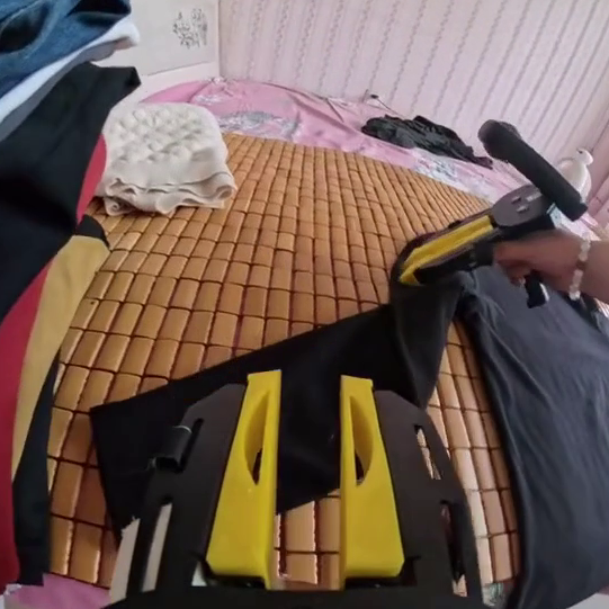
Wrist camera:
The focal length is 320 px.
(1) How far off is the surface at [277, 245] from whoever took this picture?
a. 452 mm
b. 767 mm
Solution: a.
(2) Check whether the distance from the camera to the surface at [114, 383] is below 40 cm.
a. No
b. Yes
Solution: b.
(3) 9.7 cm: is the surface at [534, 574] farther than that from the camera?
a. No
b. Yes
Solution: b.
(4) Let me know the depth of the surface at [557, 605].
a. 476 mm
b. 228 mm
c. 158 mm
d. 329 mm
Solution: c.
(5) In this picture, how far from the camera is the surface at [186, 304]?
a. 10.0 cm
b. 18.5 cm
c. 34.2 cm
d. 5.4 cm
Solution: c.
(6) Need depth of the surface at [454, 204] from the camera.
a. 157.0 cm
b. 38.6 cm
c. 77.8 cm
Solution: c.
